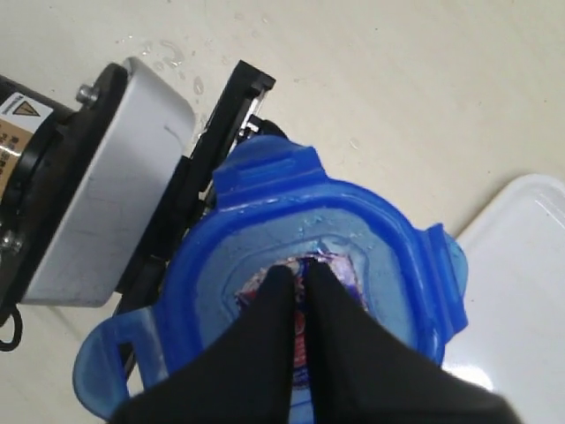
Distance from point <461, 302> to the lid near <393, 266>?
approx. 0.027 m

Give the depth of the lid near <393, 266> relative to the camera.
approx. 0.133 m

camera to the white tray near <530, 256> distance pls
approx. 0.334 m

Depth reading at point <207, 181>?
approx. 0.161 m

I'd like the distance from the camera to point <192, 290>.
approx. 0.127 m

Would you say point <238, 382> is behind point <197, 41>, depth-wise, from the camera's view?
no

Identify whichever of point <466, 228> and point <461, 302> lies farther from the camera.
point <466, 228>

